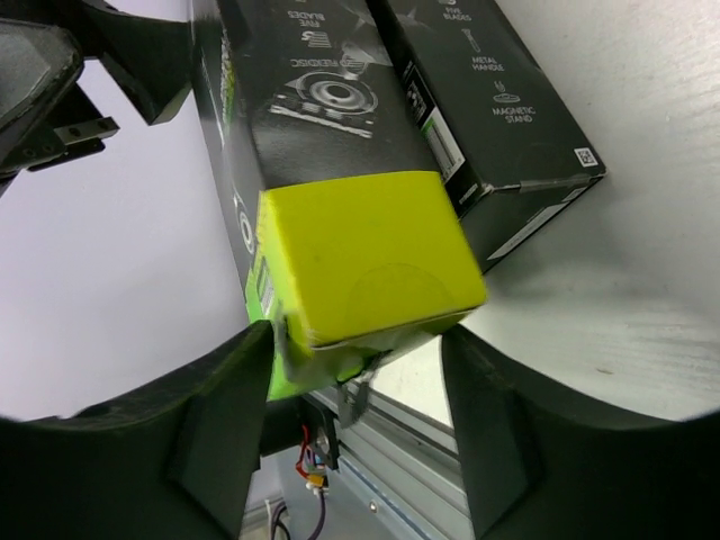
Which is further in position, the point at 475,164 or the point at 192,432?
the point at 475,164

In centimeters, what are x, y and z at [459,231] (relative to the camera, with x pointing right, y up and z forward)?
(2.8, 1.0, 12.0)

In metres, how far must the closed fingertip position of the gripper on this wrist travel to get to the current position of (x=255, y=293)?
0.034

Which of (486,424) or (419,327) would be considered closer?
(486,424)

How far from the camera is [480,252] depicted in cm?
17.6

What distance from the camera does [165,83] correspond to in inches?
9.80

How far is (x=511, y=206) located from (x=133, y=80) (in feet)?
0.751

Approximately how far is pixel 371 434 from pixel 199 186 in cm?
58.8

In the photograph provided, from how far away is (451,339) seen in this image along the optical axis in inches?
4.96

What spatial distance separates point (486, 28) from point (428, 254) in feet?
0.343

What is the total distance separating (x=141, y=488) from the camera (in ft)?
0.201

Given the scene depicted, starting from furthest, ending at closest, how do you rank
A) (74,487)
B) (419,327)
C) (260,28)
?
(260,28) > (419,327) > (74,487)

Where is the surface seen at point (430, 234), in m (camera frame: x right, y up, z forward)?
(0.019, 0.009, 0.117)

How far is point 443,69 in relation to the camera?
0.146 meters

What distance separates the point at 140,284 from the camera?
75.1 centimetres

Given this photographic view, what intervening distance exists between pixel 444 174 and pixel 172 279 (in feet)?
2.384

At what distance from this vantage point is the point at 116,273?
2.412 feet

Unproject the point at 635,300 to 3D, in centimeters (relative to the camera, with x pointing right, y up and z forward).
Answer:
(9.2, -1.1, 14.6)

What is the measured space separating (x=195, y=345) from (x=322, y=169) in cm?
74.5

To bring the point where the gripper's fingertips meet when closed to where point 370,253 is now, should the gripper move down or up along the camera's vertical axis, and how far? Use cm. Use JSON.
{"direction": "up", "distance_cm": 2.2}

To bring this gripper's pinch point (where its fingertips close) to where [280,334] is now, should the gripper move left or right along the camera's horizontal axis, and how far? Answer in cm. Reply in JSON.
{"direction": "left", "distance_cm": 1.9}

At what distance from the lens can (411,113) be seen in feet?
0.464

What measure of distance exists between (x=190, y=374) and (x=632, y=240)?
13.8 cm

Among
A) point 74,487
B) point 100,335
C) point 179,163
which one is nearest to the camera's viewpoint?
point 74,487

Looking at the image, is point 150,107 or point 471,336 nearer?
point 471,336

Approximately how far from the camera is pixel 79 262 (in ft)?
2.335

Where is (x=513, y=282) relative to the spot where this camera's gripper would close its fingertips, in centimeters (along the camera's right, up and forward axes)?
(7.2, 1.2, 4.5)
